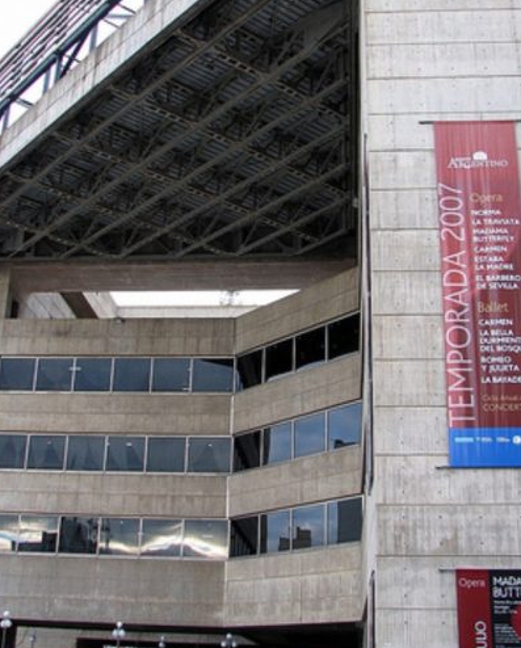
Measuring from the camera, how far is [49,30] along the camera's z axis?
117 feet

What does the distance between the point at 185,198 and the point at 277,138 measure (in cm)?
577

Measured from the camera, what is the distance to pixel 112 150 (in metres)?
35.0

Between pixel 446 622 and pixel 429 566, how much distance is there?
109 centimetres

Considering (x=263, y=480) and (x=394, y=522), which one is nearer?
(x=394, y=522)

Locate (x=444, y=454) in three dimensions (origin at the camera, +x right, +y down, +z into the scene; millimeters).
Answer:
(3758, 2671, 19048)

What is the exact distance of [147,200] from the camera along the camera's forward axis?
38352mm

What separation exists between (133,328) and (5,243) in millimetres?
7650

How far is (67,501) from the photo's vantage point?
37986 millimetres

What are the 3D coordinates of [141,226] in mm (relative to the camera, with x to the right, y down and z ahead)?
(-5272, -4316, 40882)

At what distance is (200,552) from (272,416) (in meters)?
6.10

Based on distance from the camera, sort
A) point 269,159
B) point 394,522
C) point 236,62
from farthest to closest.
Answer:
point 269,159 → point 236,62 → point 394,522

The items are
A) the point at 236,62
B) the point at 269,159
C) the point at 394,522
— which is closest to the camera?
the point at 394,522

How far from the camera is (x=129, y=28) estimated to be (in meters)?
29.9

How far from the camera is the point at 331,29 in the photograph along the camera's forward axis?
91.8 feet

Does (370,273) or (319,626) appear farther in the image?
(319,626)

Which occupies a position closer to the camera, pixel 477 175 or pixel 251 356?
pixel 477 175

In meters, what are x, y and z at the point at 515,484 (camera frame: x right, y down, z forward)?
(5.11, 3.23, 18.71)

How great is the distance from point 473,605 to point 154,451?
22.1 meters

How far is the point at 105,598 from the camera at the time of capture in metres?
36.5

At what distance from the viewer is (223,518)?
3682 centimetres

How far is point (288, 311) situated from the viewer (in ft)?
122

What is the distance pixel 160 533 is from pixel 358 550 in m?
9.49
